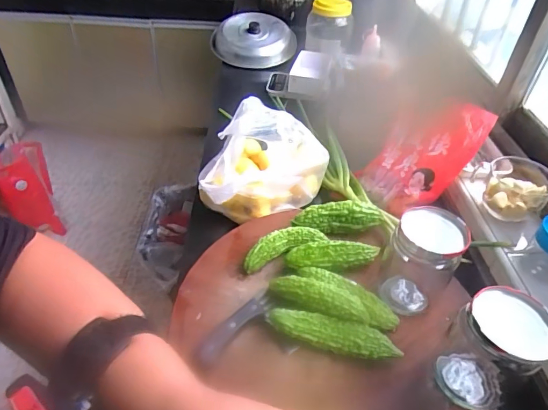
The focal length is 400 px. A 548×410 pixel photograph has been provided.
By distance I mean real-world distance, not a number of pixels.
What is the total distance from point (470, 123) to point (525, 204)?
180 millimetres

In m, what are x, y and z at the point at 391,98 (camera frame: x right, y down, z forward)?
(0.342, -0.310, 1.169)

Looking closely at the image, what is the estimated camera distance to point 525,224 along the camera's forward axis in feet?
2.273

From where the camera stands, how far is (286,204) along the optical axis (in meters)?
0.782

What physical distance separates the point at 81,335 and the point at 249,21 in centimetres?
144.4

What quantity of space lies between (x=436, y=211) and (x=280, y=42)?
1.110 meters

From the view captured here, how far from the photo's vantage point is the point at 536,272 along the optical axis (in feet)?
2.058

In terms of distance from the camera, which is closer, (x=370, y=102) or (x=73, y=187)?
(x=370, y=102)

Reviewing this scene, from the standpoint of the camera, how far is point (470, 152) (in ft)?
2.454

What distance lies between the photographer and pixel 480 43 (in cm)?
132.0

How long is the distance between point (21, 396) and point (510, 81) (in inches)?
38.55

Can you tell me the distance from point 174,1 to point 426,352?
7.522 ft

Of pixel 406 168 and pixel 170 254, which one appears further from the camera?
pixel 170 254

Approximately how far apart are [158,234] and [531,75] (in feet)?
2.883

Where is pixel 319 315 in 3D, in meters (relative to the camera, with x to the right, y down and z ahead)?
(0.061, 0.148, 0.535)

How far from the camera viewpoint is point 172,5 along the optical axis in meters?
2.256

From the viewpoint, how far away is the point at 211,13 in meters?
2.187

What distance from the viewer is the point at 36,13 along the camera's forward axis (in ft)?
7.660

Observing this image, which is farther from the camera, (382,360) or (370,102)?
(370,102)

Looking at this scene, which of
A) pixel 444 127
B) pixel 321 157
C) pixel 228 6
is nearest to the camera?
pixel 444 127

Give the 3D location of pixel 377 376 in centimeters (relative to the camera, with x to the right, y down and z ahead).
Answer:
(13.3, 22.1, 51.6)

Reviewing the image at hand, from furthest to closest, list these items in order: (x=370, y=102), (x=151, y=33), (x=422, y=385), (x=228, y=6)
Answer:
(x=151, y=33) > (x=228, y=6) > (x=370, y=102) > (x=422, y=385)

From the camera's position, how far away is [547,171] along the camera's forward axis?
0.671 meters
